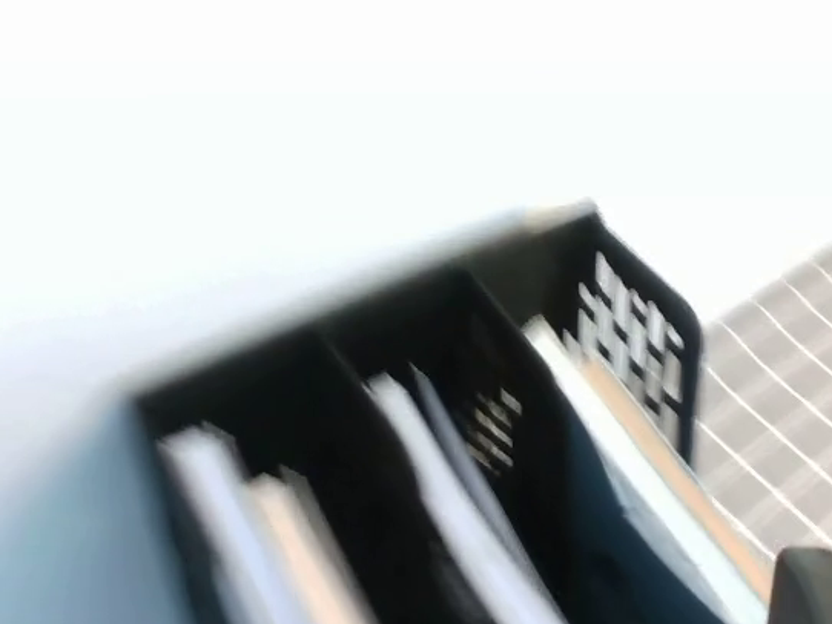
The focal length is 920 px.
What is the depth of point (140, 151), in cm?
31.3
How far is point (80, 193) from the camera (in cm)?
30.9
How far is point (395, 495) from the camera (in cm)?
38.9
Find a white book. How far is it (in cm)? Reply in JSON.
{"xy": [530, 621], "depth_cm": 34.6}
